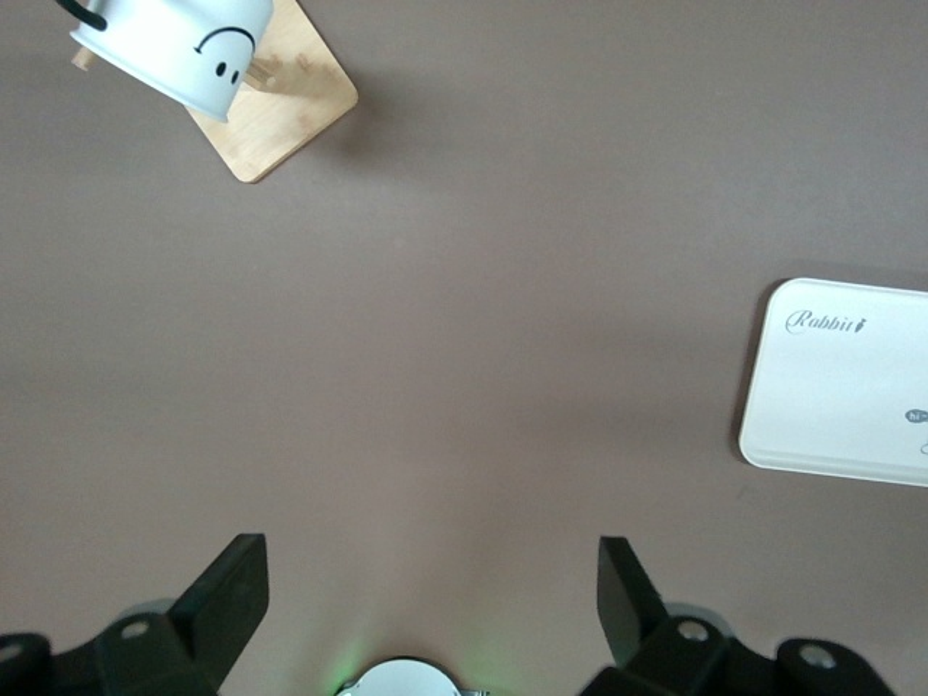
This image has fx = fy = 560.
In the wrist view, the vertical jog that puts the tool tip in line with the mug is 22.8 cm up.
The approach depth from the fingertips to the mug is about 18.7 cm.
Laterally, the mug lies away from the gripper tips by 15.6 cm left.
